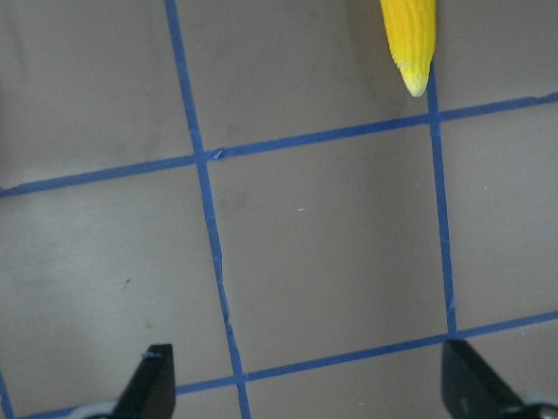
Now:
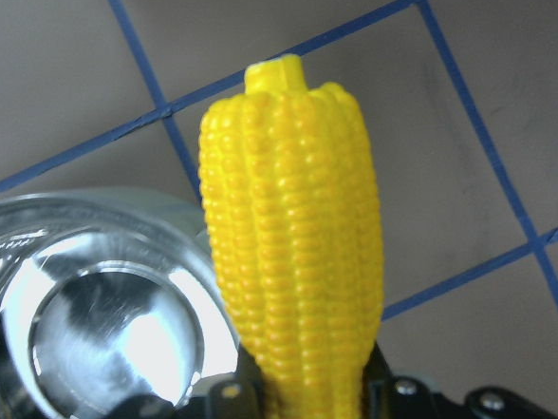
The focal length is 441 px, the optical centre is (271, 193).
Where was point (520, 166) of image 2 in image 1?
[203, 86]
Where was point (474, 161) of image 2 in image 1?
[162, 70]
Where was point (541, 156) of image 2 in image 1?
[224, 82]
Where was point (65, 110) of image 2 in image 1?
out of view
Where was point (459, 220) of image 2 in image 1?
[137, 118]
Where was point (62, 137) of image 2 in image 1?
out of view
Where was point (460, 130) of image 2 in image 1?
[155, 37]
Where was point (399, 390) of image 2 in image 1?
on the gripper
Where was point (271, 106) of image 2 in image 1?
out of view
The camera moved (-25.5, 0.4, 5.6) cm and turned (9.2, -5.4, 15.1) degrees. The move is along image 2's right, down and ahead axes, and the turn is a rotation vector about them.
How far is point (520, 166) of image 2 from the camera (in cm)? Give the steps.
In image 1: (203, 86)
Lens distortion: small
Corrected for the turn = (203, 86) rotated by (-9.2, 5.4, -15.1) degrees = (230, 174)
Parallax in x = 230 - 520 = -290 px
Pixels from centre = 230 - 271 = -41 px
Depth = (focal length * move right - pixels from centre * move ahead) / parallax = (441 * (-25.5) - (-41) * 5.6) / (-290) = (-11245.5 - (-229.6)) / (-290) = -11015.9 / (-290) = 38.0 cm
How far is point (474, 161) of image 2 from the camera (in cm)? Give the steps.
In image 1: (162, 70)
Lens distortion: small
Corrected for the turn = (162, 70) rotated by (-9.2, 5.4, -15.1) degrees = (189, 170)
Parallax in x = 189 - 474 = -285 px
Pixels from centre = 189 - 271 = -82 px
Depth = (focal length * move right - pixels from centre * move ahead) / parallax = (441 * (-25.5) - (-82) * 5.6) / (-285) = (-11245.5 - (-459.2)) / (-285) = -10786.3 / (-285) = 37.8 cm
